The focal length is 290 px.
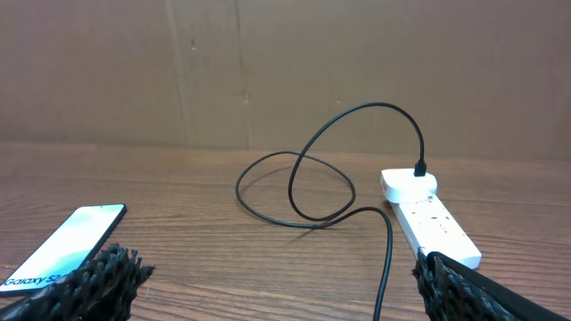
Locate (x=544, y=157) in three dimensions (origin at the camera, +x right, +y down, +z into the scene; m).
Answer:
(0.509, -0.003, 0.557)

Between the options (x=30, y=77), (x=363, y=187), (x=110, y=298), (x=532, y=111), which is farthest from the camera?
(x=30, y=77)

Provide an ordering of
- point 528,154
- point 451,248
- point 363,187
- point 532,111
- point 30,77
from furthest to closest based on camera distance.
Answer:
1. point 30,77
2. point 528,154
3. point 532,111
4. point 363,187
5. point 451,248

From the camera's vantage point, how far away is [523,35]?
480mm

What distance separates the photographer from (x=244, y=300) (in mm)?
298

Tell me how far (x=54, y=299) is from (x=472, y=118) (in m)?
0.647

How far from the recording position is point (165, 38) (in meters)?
0.586

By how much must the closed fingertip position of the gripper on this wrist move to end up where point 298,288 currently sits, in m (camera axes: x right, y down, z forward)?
(0.017, 0.103, 0.214)

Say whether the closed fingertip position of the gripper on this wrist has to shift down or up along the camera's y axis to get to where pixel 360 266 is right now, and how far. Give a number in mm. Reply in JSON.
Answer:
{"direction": "down", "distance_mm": 89}

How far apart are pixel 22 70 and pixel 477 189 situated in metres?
0.993

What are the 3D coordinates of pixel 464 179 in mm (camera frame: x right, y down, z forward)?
(319, 36, 504)

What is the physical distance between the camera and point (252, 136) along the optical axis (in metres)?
0.644

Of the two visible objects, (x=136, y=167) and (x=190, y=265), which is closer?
(x=190, y=265)

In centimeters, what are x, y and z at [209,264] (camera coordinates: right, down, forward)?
(-8.8, 12.6, 34.4)

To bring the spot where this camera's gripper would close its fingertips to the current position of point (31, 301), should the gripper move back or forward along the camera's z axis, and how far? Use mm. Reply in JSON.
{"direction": "back", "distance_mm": 35}

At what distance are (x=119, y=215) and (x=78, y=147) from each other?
392 mm

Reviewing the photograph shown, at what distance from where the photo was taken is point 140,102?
2.154 feet

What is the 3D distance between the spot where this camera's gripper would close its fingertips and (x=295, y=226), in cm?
31.4

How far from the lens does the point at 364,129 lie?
59.5 cm

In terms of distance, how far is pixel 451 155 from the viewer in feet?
1.919

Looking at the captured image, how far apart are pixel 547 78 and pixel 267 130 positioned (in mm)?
518

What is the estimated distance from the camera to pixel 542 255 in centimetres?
34.0

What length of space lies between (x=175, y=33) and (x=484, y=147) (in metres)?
0.656

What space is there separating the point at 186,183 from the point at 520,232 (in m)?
0.511

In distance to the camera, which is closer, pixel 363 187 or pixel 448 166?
pixel 363 187

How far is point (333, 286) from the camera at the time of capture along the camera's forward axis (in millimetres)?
310
